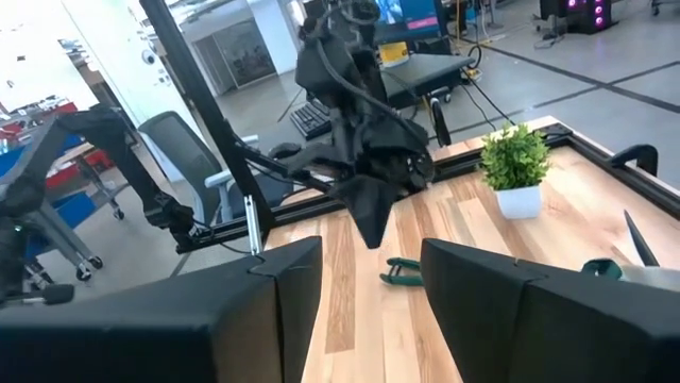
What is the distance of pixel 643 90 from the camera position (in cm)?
258.1

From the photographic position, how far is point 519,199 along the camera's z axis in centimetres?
58.0

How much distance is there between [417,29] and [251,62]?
14.787 feet

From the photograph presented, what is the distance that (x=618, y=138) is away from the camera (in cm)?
217.1

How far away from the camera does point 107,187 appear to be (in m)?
3.540

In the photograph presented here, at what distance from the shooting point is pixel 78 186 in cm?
341.7

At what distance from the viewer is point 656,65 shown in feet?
9.310

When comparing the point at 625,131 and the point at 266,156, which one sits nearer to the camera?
the point at 266,156

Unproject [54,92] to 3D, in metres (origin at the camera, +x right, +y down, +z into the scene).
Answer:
(-3.237, -1.149, 3.883)

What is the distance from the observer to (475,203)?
69.0 centimetres

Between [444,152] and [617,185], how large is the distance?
1.270 feet

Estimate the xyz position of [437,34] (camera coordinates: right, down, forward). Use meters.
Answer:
(0.261, -0.428, 0.927)

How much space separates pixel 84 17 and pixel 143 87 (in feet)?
2.519

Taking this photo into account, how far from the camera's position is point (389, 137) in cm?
38.0

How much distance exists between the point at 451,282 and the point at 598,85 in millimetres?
3641

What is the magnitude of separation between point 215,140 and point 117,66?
3603 mm

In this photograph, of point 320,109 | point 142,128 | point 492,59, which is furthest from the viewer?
point 492,59

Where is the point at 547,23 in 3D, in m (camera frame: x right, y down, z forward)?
(2.707, -2.211, 4.471)

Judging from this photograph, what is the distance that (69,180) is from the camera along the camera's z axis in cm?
336.1

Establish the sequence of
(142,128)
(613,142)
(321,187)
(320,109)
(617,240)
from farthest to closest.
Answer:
(613,142), (142,128), (320,109), (321,187), (617,240)

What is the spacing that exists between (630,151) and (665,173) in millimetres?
1662

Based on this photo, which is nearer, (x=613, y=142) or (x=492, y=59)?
(x=613, y=142)

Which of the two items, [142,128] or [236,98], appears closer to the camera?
[142,128]
